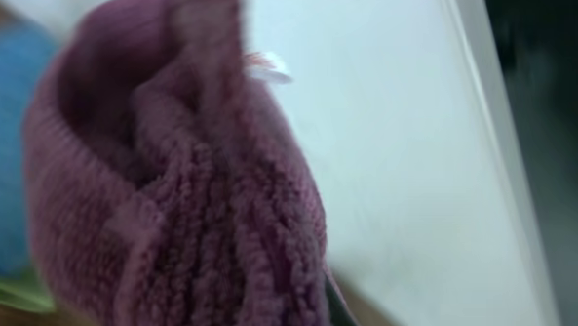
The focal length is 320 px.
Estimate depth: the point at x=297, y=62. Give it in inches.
13.8 inches
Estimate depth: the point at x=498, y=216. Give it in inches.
18.8 inches
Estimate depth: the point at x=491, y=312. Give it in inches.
28.7 inches
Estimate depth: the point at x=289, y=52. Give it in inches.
13.4 inches
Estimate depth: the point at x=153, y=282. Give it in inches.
3.2 inches
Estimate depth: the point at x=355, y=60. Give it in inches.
13.1 inches
